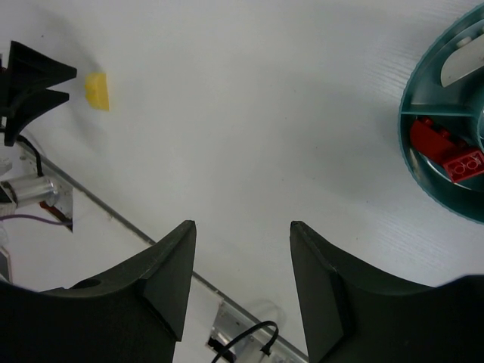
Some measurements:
Q: Would the test x > width / 2 evaluate to true for the bowl seen at (412, 144)? Return JSON.
A: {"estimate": "yes"}
Q: Does moving the pale plate seen at (461, 63) to the image centre require increasing its x-coordinate? Return JSON.
A: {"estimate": "no"}
